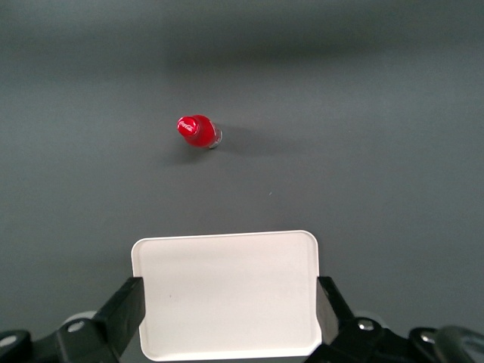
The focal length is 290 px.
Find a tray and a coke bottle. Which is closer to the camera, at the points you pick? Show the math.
Tray: pixel (226, 291), depth ≈ 59.1 cm
Coke bottle: pixel (199, 133), depth ≈ 41.8 cm
Depths: 41.8 < 59.1
Closer: coke bottle
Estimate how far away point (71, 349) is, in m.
0.08
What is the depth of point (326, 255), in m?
0.58
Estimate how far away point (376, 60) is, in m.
0.55
